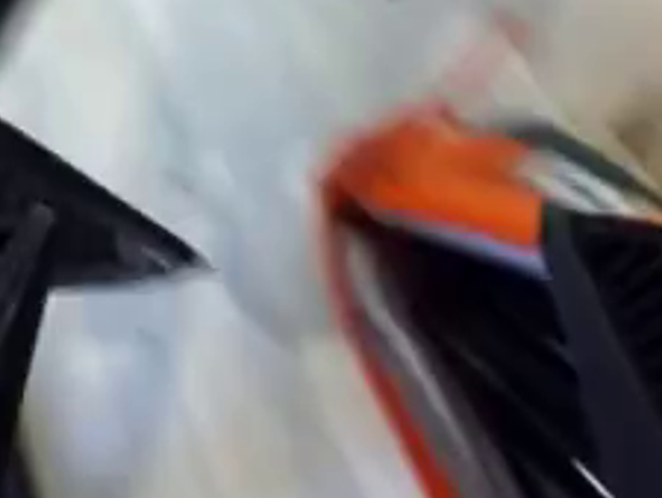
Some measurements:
Operator: Tell me the distance from the camera to the spot at <410, 496>.
Robot: Approximately 353mm.
Operator: What's the distance to the spot at <595, 10> from the camera position?
Robot: Approximately 344mm.
Operator: Of the spot at <348, 299> and the spot at <336, 54>, which is a longer way from the camera?
Robot: The spot at <336, 54>.
